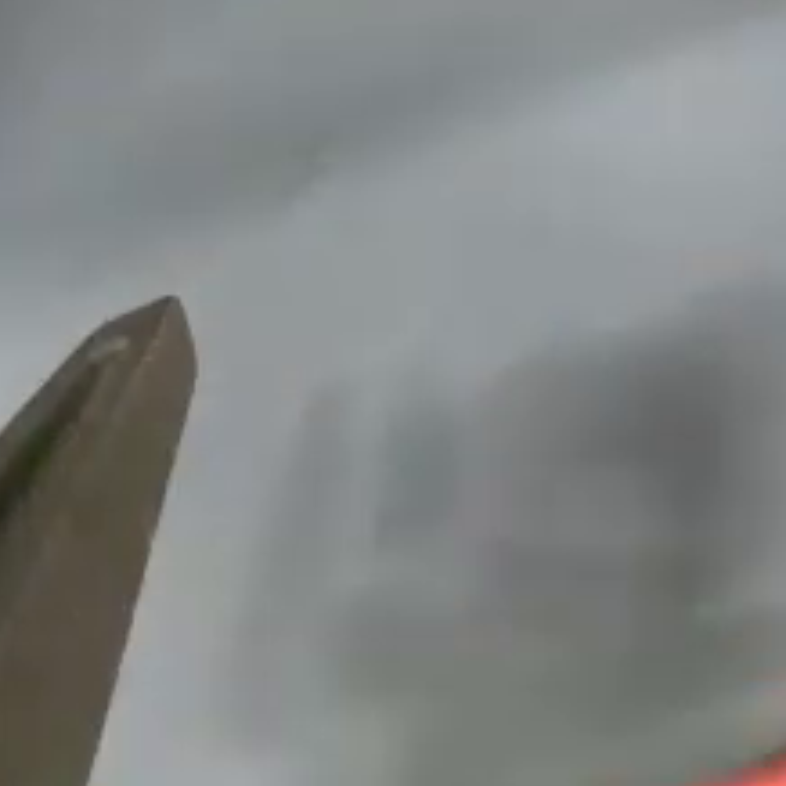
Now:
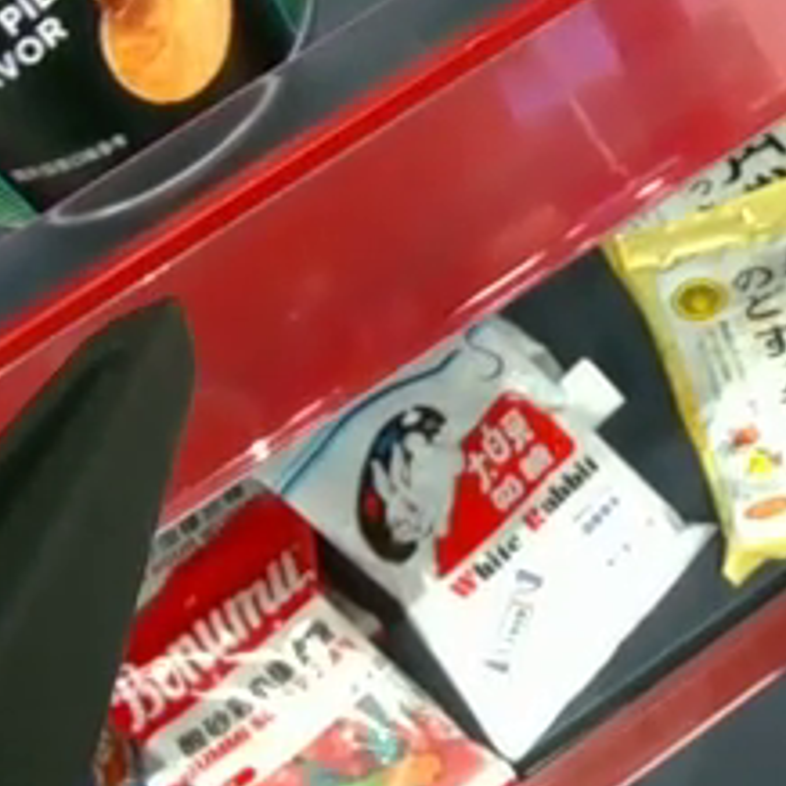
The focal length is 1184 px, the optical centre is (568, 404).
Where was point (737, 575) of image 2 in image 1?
out of view
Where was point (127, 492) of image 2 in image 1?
on the gripper
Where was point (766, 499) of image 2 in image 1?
out of view
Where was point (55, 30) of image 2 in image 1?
out of view
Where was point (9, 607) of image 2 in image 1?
on the gripper
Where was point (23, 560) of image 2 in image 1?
on the gripper
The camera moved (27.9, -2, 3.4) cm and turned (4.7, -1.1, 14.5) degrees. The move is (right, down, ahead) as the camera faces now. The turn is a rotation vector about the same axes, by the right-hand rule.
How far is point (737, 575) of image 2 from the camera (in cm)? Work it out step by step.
In image 1: out of view, so can't triangulate
Depth ≈ 54.5 cm
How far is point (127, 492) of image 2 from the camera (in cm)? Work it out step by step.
In image 1: it moves with the camera, so can't triangulate
Depth ≈ 10.8 cm
